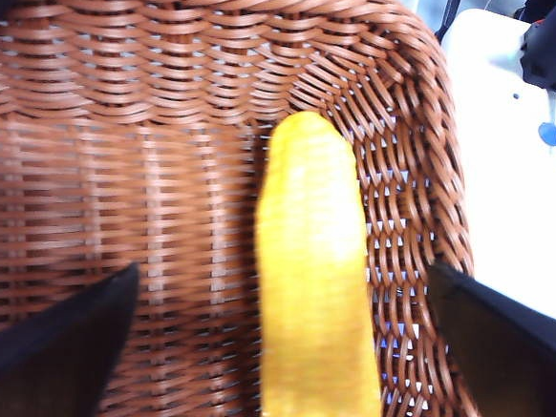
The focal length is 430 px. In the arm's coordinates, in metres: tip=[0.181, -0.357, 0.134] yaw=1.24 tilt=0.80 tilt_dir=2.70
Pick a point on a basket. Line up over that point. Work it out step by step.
Basket: pixel (117, 150)
Where the gripper would land: (272, 306)
Offset right in the picture ≈ -0.073 m
Offset up in the picture ≈ 0.070 m
Picture right, in the arm's axes = (cos(yaw), sin(yaw)) = (cos(1.24), sin(1.24)) = (0.325, 0.946)
Picture up, in the arm's axes = (-sin(yaw), cos(yaw)) = (-0.946, 0.325)
Move = offset right × picture right + offset up × picture up = -0.073 × (0.325, 0.946) + 0.070 × (-0.946, 0.325) = (-0.090, -0.046) m
Goal = tip + move = (0.181, -0.357) + (-0.090, -0.046) = (0.091, -0.403) m
Length of the move = √((-0.090)² + (-0.046)²) = 0.101 m
Lined up before moving (within 0.02 m)? 0.101 ≥ 0.02, so no
